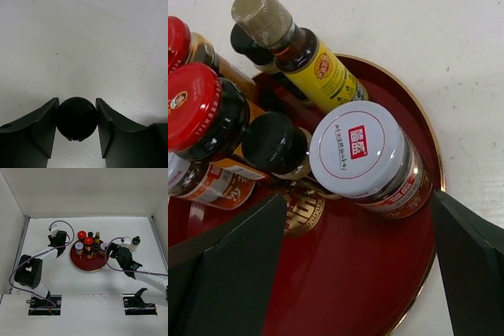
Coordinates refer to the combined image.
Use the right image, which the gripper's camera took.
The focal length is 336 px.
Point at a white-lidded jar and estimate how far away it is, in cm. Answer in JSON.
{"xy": [360, 154], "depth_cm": 20.1}
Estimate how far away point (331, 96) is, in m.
0.269
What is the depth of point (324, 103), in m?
0.276
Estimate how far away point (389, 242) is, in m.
0.275
